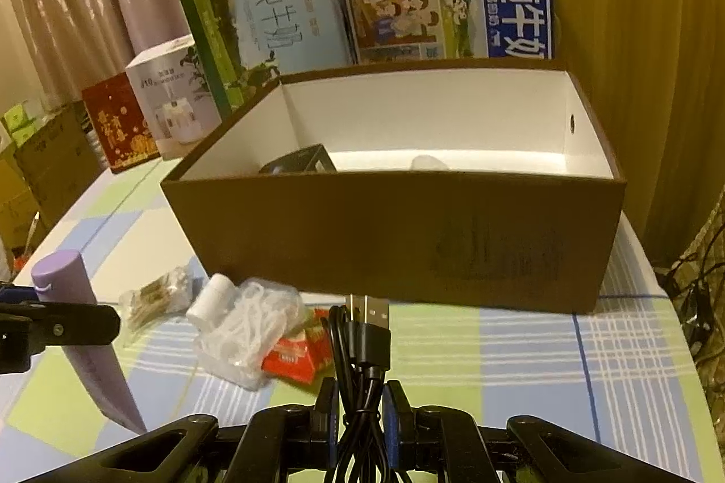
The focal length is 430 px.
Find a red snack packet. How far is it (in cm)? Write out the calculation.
Position in the image: (299, 355)
Edges: (289, 334), (323, 369)
Size in pixels = √((323 − 289)² + (369 − 334)²) = 49 px
Real size ≈ 3.4 cm
Depth = focal length × real size / size in pixels = 430 × 3.4 / 49 = 29.8 cm
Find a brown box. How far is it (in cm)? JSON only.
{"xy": [513, 227], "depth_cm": 25.5}
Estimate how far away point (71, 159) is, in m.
1.16
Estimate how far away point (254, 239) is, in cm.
33.0
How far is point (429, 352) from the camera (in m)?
0.30
